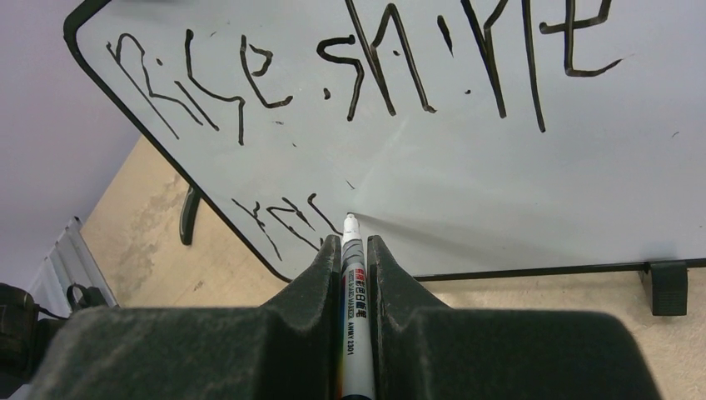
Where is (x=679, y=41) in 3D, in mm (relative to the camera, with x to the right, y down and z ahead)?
(99, -51, 111)

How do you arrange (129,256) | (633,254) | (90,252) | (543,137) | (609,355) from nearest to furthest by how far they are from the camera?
(609,355), (543,137), (633,254), (129,256), (90,252)

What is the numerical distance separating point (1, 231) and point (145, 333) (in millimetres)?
733

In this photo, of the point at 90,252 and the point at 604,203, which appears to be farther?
the point at 90,252

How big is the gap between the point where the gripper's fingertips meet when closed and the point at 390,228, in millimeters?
61

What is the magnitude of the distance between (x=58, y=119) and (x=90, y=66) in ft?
1.63

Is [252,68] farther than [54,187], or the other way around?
[54,187]

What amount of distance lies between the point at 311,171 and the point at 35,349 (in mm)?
158

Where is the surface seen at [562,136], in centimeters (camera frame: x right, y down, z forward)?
(8.0, -2.7, 14.2)

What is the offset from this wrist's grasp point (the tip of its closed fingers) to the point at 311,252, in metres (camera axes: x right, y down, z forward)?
(-0.030, 0.005, 0.090)

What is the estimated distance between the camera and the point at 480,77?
0.13 metres

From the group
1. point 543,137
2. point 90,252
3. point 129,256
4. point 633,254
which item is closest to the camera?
point 543,137

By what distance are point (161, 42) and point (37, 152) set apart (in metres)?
0.56

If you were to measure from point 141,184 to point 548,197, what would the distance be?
21.40 inches

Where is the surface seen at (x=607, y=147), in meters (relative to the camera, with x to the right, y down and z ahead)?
(0.097, -0.023, 0.141)

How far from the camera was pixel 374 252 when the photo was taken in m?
0.13

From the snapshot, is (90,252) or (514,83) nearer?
(514,83)

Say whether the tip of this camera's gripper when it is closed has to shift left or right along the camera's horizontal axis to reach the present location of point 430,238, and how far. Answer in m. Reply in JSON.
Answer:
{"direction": "right", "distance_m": 0.041}

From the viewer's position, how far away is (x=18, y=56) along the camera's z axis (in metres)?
0.49

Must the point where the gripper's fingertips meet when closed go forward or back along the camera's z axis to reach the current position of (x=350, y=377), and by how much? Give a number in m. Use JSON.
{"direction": "back", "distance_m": 0.067}

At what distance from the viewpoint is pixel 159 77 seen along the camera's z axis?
0.17 m

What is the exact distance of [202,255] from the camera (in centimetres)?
38.8

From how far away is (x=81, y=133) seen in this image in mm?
565

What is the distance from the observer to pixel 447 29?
124 mm

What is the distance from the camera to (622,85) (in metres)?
0.12

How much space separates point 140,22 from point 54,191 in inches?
22.84

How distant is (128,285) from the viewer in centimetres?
44.0
